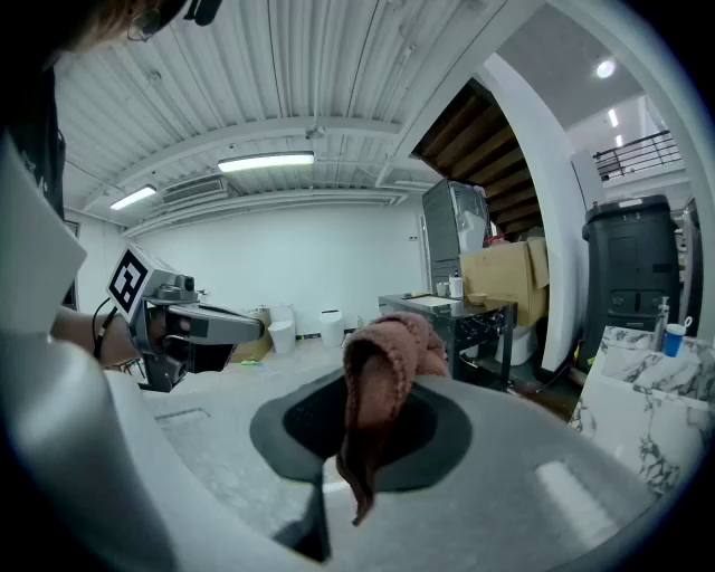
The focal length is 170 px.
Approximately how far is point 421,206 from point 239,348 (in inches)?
175.36

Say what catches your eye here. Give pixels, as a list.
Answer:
- cloth [385, 370]

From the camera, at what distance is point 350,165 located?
8.300 ft

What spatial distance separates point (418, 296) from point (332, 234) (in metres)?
2.289

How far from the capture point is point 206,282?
2627mm

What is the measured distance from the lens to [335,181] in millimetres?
2948

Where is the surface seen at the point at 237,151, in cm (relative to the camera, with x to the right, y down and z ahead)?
(-166.8, -176.4, 163.5)

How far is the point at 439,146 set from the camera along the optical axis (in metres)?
1.809

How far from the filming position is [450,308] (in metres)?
0.835

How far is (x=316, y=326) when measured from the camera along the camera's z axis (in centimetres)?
305.0

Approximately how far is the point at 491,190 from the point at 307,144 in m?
2.679

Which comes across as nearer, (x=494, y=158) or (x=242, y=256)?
(x=494, y=158)

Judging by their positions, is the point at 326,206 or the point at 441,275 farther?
the point at 326,206

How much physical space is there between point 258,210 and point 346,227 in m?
1.759

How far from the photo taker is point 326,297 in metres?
3.106

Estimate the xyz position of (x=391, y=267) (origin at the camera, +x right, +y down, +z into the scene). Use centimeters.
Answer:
(61.2, -29.6, 338.0)

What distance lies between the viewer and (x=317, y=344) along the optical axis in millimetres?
2741
